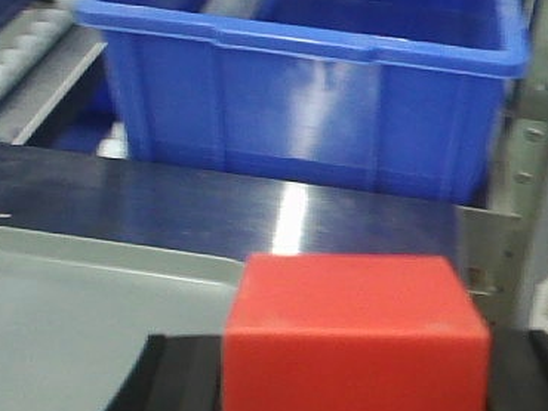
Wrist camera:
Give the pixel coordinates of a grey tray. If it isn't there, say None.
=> (6,343)
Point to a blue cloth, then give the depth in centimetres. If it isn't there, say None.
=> None
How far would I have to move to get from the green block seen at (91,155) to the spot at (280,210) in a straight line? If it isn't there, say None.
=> None
